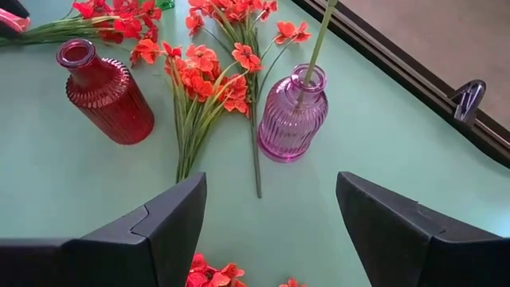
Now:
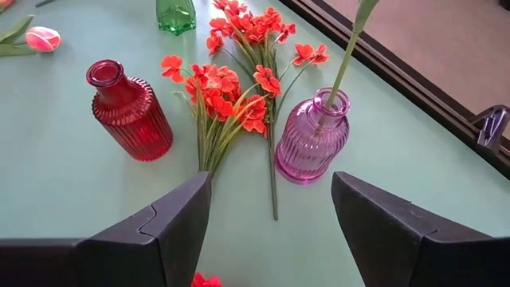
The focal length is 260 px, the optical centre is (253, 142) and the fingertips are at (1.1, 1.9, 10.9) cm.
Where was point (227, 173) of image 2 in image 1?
[209, 154]
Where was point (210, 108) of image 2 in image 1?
[190, 88]
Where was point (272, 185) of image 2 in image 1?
[256, 164]
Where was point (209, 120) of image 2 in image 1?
[189, 101]
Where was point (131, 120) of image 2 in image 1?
[108, 102]
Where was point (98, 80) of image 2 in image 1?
[69, 61]
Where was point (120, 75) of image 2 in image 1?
[92, 55]
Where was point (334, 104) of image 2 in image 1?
[311, 80]
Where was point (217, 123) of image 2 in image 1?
[198, 103]
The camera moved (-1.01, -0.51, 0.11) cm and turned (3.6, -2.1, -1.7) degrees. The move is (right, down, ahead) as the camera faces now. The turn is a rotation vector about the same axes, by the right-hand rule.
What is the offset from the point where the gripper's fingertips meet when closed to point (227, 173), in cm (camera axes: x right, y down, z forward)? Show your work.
Same point in image 1: (209, 154)
Lens distortion: small
With the camera's turn undone = (209, 154) rotated by (-3.6, 2.1, 1.7) degrees = (218, 169)
Shift in x = 218 - 227 = -9 px, too small to triangulate
Depth by eye ≈ 31.5 cm
Right of the camera ≈ -3.3 cm
Down from the camera ≈ 3.9 cm
Offset = (right, down, depth) - fingertips = (-3.3, 3.9, 31.5) - (1.1, 1.9, 10.9) = (-4.4, 2.0, 20.6) cm
Would the fingertips close on that exact spot? no
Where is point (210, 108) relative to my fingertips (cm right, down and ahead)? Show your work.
Same point in image 1: (190, 88)
Lens distortion: small
With the camera's turn undone = (190, 88) rotated by (-3.6, 2.1, 1.7) degrees = (202, 104)
Shift in x = 202 - 210 = -8 px, too small to triangulate
Depth by eye ≈ 31.2 cm
Right of the camera = (x - centre x) · depth / focal length = (210 - 253) · 31.2 / 260 = -5.2 cm
Down from the camera = (y - centre y) · depth / focal length = (108 - 142) · 31.2 / 260 = -4.1 cm
Offset = (right, down, depth) - fingertips = (-5.2, -4.1, 31.2) - (1.1, 1.9, 10.9) = (-6.3, -6.0, 20.3) cm
Would the fingertips close on that exact spot? no
